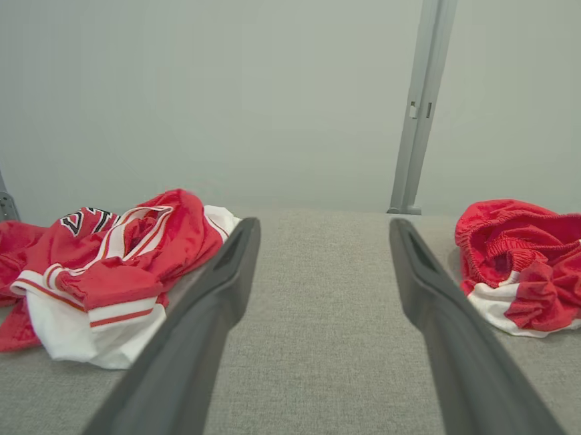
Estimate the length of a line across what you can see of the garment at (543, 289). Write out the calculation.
Actual size ≈ 12.6 cm
Edge pixels: (541, 337), (549, 210)
Size in pixels = √((549 − 541)² + (337 − 210)²) = 127 px
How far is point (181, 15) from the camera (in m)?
0.658
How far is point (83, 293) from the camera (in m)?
0.227
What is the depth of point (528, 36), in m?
0.691
